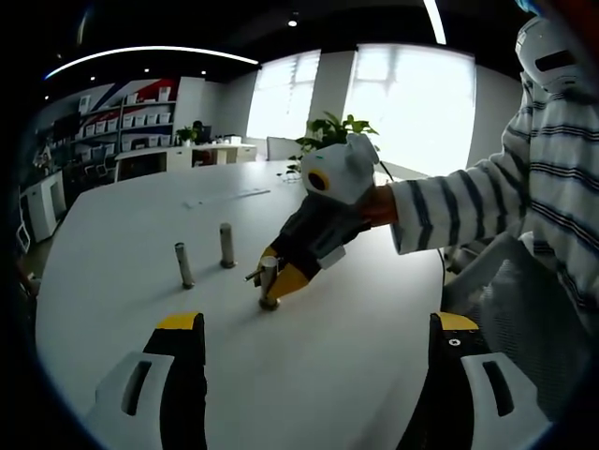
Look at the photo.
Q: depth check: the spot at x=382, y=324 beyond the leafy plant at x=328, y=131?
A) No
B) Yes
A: A)
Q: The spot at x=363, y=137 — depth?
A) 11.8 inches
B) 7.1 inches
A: B)
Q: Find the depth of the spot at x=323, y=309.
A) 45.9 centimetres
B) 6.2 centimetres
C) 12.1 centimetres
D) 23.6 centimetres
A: D)
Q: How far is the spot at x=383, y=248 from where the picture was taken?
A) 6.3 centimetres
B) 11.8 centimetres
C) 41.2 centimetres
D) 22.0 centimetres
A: C)
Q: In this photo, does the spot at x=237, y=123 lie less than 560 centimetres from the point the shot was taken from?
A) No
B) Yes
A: B)
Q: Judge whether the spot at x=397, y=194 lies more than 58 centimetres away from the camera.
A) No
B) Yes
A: A)
